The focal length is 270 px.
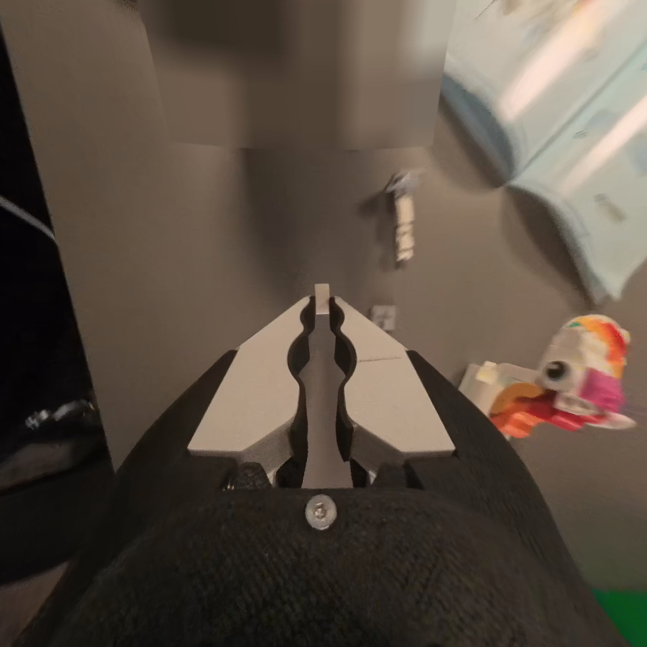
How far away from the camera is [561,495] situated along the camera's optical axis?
8.70 inches

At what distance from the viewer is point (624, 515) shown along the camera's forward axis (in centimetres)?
23.2

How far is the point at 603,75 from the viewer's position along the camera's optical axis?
0.182 m

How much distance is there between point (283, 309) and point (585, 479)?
0.926 ft

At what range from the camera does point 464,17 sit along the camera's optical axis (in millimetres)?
165

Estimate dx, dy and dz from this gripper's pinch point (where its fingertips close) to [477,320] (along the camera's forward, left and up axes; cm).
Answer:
(4.4, -11.2, -1.2)

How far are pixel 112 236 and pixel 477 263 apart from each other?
234mm

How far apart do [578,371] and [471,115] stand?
169 millimetres

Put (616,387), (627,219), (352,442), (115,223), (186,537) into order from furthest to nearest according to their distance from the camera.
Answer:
(627,219), (115,223), (616,387), (352,442), (186,537)

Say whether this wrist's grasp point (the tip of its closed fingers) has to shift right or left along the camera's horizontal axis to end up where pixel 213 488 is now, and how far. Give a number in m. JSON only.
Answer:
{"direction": "left", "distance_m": 0.023}

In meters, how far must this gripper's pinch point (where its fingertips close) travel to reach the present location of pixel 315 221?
0.055

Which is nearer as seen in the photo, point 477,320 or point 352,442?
point 352,442

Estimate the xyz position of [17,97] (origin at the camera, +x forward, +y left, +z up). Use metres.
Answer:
(0.156, 0.176, 0.130)

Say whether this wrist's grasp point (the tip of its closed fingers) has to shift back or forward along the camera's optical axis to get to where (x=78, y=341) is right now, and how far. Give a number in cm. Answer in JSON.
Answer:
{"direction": "forward", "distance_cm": 8.1}

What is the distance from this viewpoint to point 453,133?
18.2 cm

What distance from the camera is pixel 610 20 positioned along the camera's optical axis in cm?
17.0

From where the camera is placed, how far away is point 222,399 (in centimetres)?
7.7

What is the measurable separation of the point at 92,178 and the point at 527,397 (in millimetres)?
269

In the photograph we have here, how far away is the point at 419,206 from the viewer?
0.183 meters

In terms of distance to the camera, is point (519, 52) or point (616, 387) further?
point (519, 52)

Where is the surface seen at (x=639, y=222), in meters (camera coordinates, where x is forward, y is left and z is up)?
(0.194, -0.226, 0.072)

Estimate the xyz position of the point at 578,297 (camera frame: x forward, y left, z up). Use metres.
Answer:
(0.209, -0.196, 0.020)

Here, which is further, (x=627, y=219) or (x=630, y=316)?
(x=630, y=316)

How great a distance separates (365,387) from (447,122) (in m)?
0.195

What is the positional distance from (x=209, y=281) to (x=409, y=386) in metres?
0.136

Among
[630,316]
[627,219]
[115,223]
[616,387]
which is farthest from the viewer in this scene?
[630,316]

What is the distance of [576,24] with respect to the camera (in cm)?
16.6
